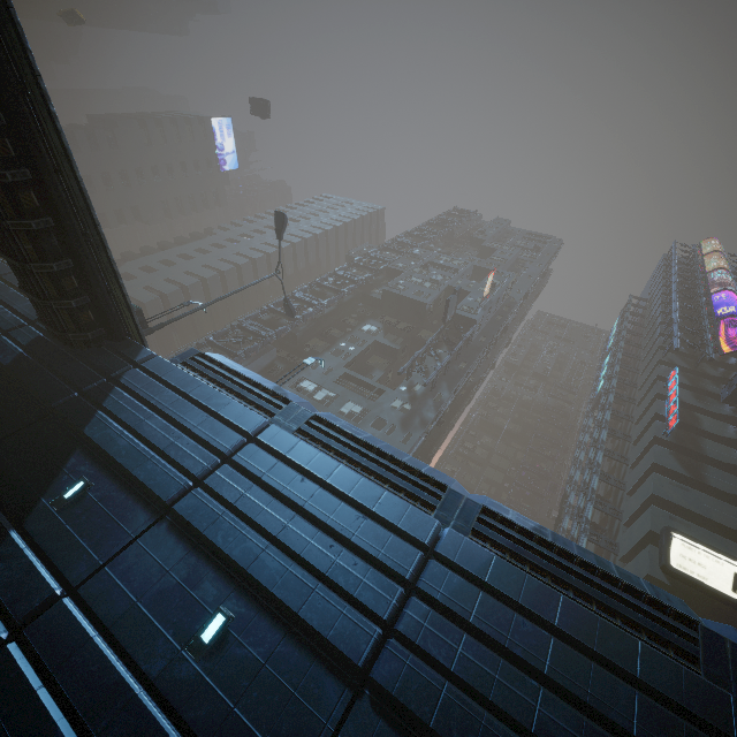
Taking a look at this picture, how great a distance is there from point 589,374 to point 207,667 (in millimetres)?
87662

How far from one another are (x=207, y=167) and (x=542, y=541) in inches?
3571

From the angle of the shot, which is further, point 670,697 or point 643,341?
point 643,341

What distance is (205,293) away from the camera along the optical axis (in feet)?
174

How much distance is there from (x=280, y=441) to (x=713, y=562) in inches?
960

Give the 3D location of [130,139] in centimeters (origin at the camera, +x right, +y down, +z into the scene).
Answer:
(-4120, -3960, 6384)

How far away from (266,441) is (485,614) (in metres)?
7.07

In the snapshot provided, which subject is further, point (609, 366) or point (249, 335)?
point (609, 366)

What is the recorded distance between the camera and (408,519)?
30.5 ft

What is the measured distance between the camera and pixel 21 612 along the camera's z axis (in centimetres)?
738

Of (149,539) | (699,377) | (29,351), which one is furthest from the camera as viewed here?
(699,377)

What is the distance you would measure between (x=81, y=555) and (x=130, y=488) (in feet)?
5.81

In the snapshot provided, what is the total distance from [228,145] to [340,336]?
64104 mm

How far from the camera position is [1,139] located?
32.9 ft

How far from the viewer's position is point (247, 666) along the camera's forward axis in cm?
704

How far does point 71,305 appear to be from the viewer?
12828 millimetres

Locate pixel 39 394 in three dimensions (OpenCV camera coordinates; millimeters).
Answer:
(-10832, 854, 12141)

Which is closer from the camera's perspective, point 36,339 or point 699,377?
point 36,339

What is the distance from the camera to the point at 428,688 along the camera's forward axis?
22.1 ft

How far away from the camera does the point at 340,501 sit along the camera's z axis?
9594 millimetres

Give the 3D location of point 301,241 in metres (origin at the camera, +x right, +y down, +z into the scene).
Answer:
(-11.69, -22.09, 63.97)

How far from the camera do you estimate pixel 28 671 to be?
6691 mm

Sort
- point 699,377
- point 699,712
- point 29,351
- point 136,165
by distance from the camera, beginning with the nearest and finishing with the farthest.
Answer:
point 699,712 → point 29,351 → point 699,377 → point 136,165
